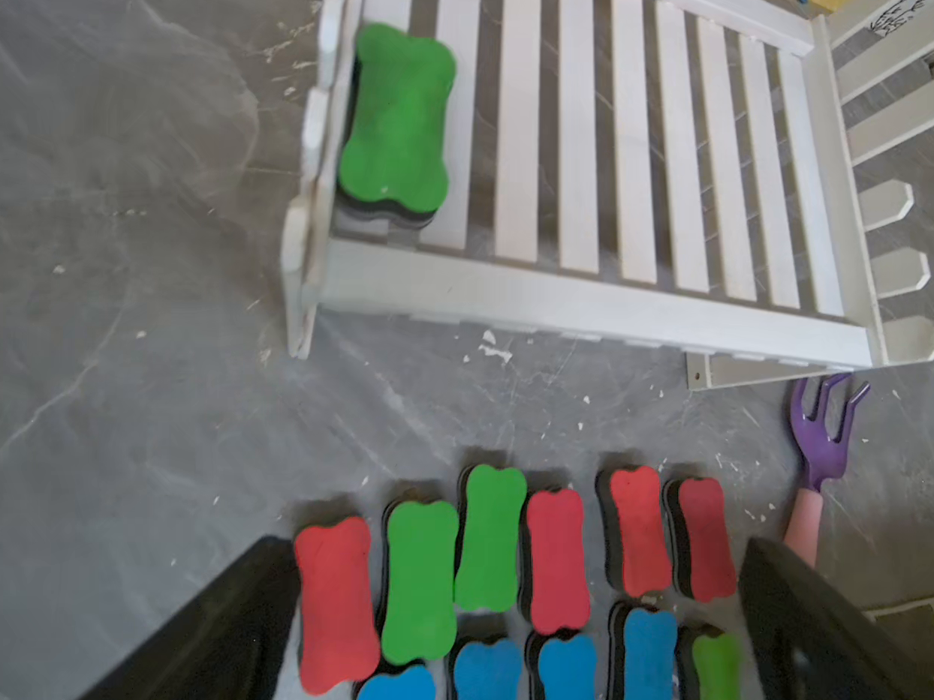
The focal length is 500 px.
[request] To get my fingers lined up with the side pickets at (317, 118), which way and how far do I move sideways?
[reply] Left 2.3in.
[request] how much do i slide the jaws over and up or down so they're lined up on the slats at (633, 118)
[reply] Right 2.5in / up 1.7in.
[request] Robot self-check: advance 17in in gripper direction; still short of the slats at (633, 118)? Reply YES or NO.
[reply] NO.
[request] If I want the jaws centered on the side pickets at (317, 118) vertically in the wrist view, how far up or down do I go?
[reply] Up 2.4in.
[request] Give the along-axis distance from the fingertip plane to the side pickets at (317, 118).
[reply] Approx. 3.8in.
